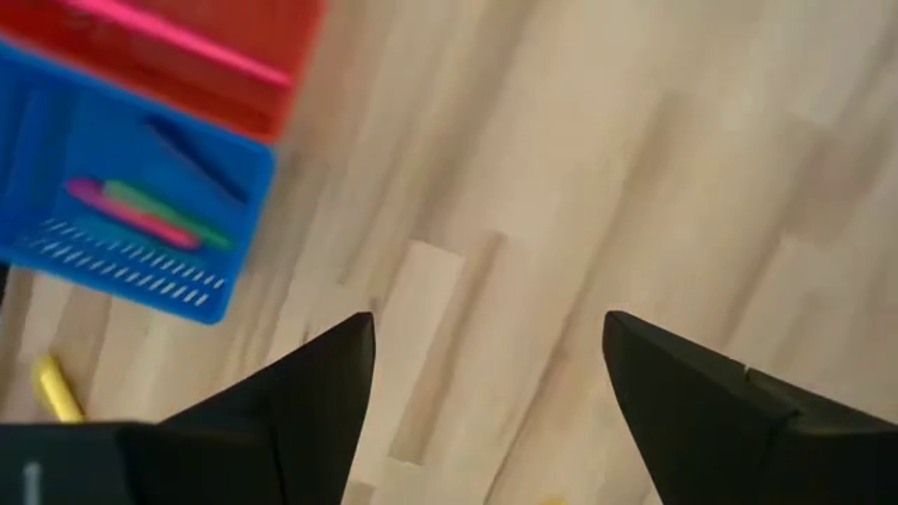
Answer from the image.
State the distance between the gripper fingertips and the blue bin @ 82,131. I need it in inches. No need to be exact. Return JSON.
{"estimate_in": 13}

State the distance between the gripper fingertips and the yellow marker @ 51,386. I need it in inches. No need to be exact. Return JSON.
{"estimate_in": 14}

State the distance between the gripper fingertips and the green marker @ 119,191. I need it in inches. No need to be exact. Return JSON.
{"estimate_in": 12}

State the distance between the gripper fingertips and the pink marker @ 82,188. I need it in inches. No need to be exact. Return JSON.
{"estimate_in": 12}

